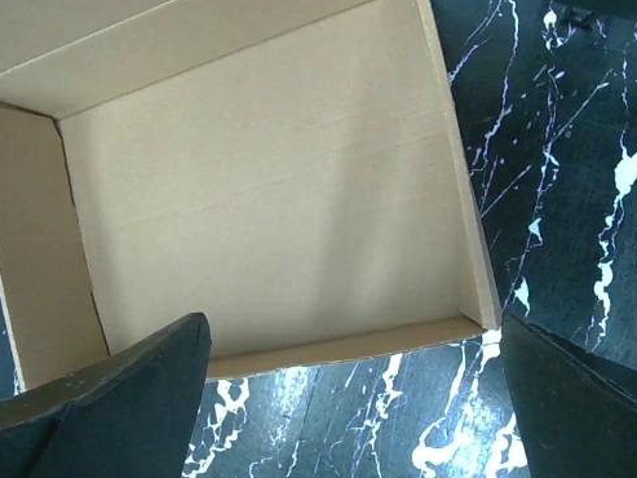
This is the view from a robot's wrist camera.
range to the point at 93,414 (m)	0.086
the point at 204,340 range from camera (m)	0.147
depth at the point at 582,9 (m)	0.242
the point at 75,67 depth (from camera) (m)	0.287
